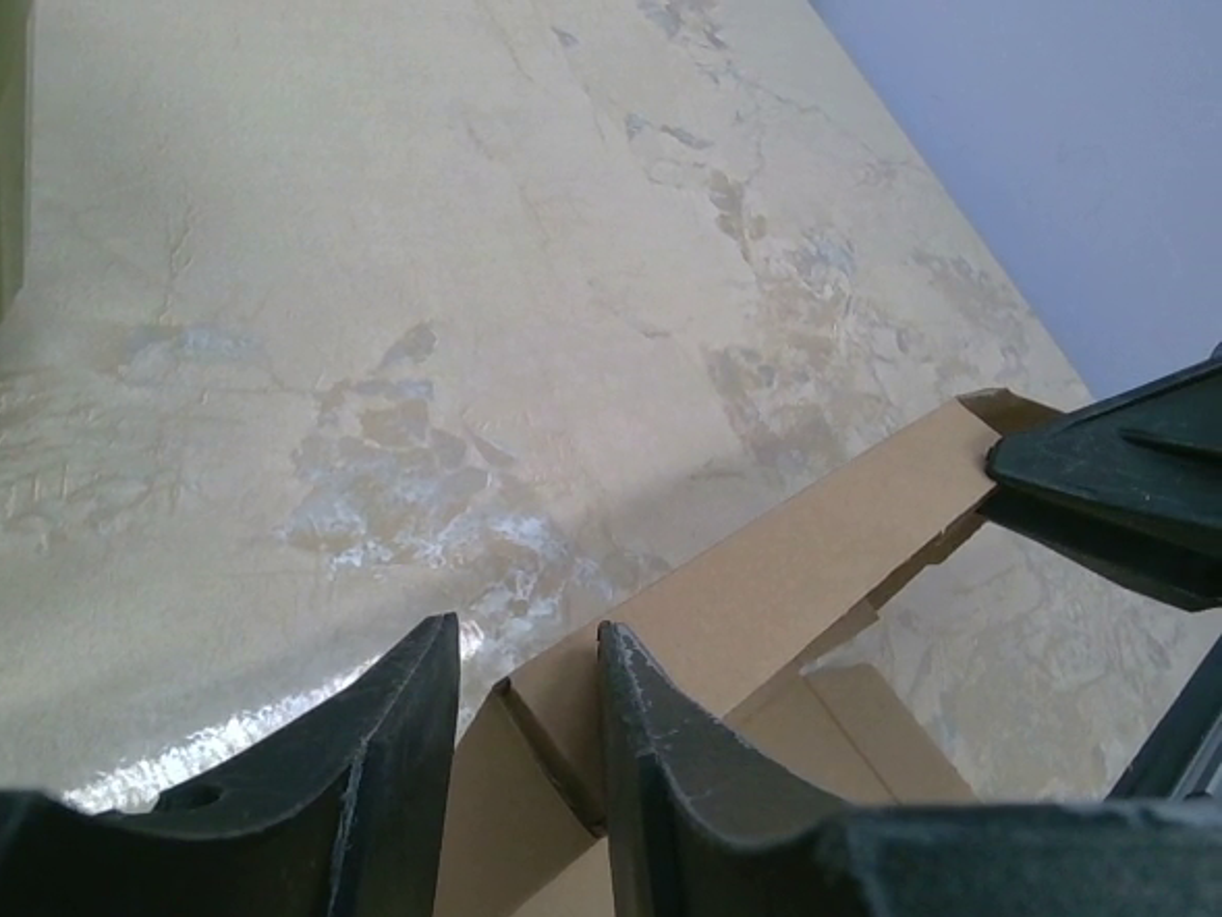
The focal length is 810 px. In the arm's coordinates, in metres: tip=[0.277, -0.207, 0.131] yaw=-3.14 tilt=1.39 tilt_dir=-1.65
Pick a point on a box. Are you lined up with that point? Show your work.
Box: at (803, 575)
Going straight down, the gripper lands at: (524, 639)
Error right in the image: about 0.064 m
Error up in the image: about 0.024 m
Image right, in the arm's axes = (cos(yaw), sin(yaw)) = (cos(-3.14), sin(-3.14)) = (-1.000, -0.002)
Image up, in the arm's axes = (-sin(yaw), cos(yaw)) = (0.002, -1.000)
Move = error right * image right + error up * image up = 0.064 * (-1.000, -0.002) + 0.024 * (0.002, -1.000) = (-0.064, -0.024) m
Target = tip + move = (0.277, -0.207) + (-0.064, -0.024) = (0.213, -0.231) m
Length of the move = sqrt((-0.064)^2 + (-0.024)^2) = 0.068 m
Lined up (within 0.02 m)? 0.068 >= 0.02, so no
